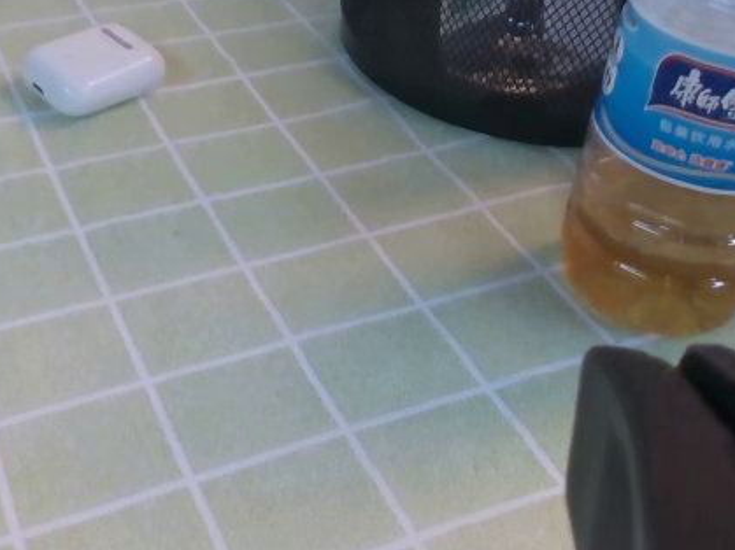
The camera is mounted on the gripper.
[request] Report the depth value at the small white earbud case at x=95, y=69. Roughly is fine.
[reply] The depth is 0.44 m.
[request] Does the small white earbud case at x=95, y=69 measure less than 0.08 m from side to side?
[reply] Yes
